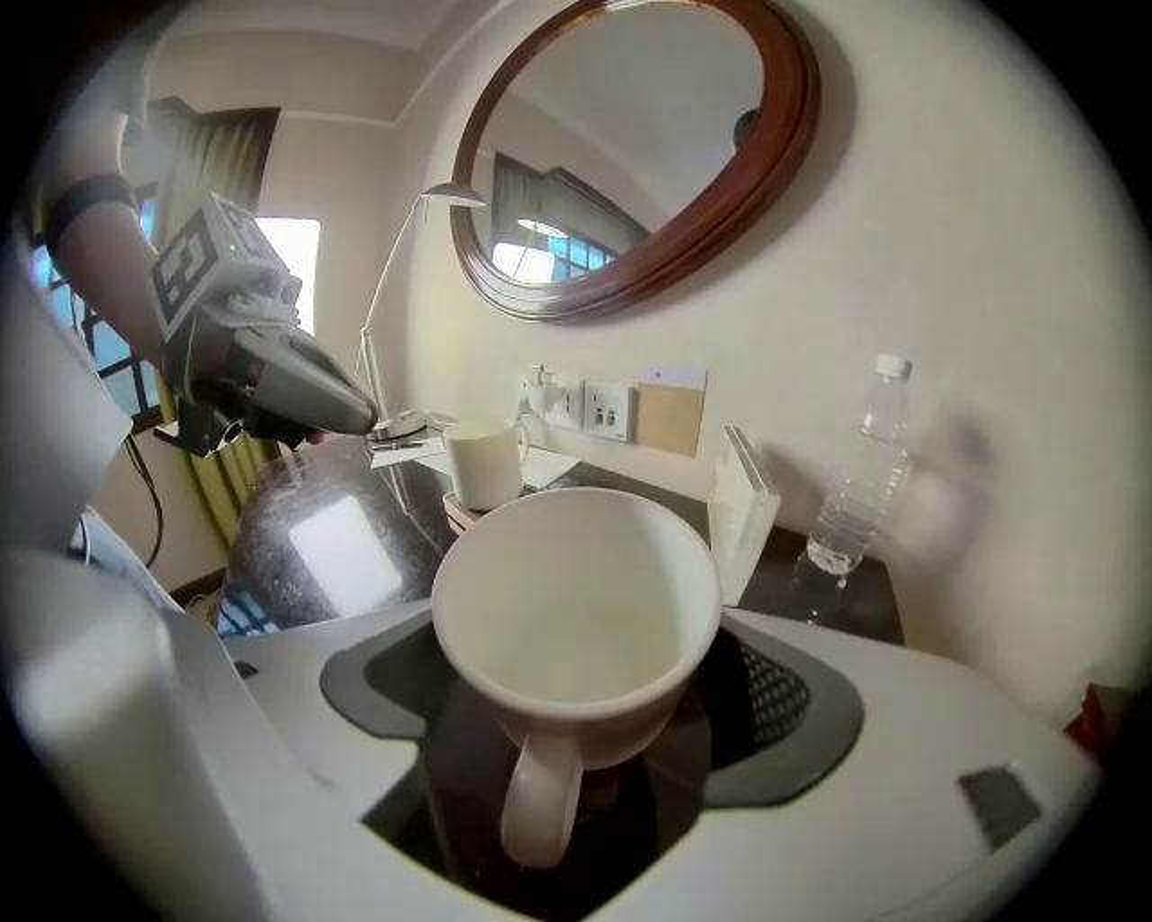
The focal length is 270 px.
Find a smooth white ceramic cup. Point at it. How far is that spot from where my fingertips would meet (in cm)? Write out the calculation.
Where the fingertips would meet: at (563, 592), depth ≈ 10.7 cm
Smooth white ceramic cup: at (486, 452), depth ≈ 27.5 cm
Forward = object depth - fingertip depth = 27.5 - 10.7 = 16.8 cm
Right of the fingertips ≈ -9.1 cm
Down from the fingertips ≈ -6.6 cm
Distance = sqrt(forward^2 + right^2 + down^2) = sqrt(16.8^2 + (-9.1)^2 + (-6.6)^2) = 20.2 cm
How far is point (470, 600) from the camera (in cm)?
9.3
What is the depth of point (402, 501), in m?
0.350
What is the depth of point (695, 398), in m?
0.340
